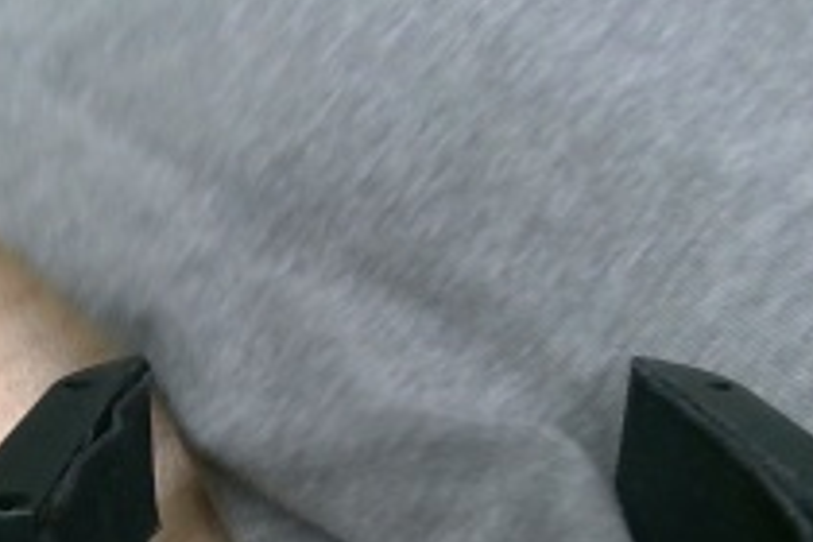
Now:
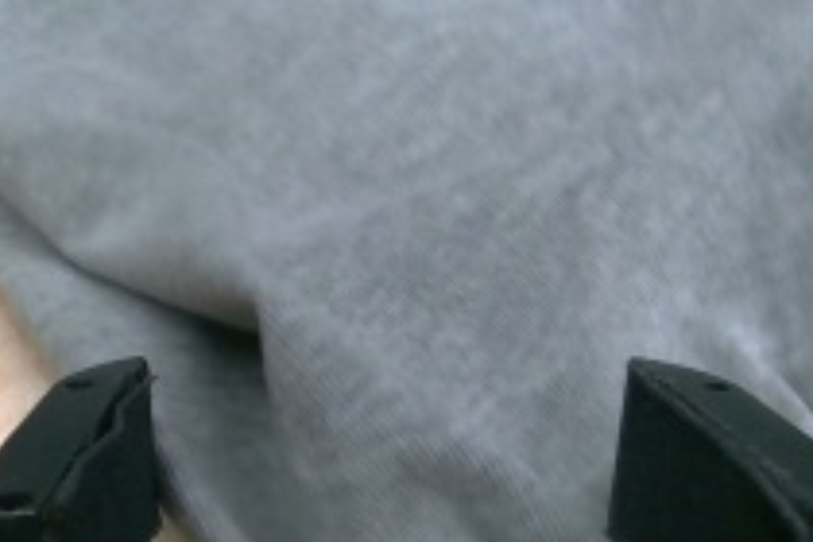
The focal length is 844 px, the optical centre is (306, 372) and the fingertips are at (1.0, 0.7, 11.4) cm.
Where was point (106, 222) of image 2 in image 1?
[83, 246]
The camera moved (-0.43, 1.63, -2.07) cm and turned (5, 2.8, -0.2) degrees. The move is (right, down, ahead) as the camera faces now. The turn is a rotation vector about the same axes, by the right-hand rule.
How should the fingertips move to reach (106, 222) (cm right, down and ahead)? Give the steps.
Match in image 1: (83, 246)
Lens distortion: small
Corrected for the turn = (83, 246) rotated by (-5, -2.8, 0.2) degrees = (41, 318)
Shift in y = 318 - 222 = 96 px
Pixels from centre = 318 - 372 = -54 px
Depth = (focal length · move down - pixels from centre · move ahead) / shift = (844 · 1.63 - (-54) · (-2.07)) / 96 = (1375.72 - 111.78) / 96 = 1263.94 / 96 = 13.2 cm
Right of the camera = (x - centre x) · depth / focal length = (106 - 306) · 13.2 / 844 = -3.1 cm
Down from the camera = (y - centre y) · depth / focal length = (222 - 372) · 13.2 / 844 = -2.3 cm
Offset = (right, down, depth) - fingertips = (-3.1, -2.3, 13.2) - (1.0, 0.7, 11.4) = (-4.1, -3.0, 1.8) cm
Between the fingers? no
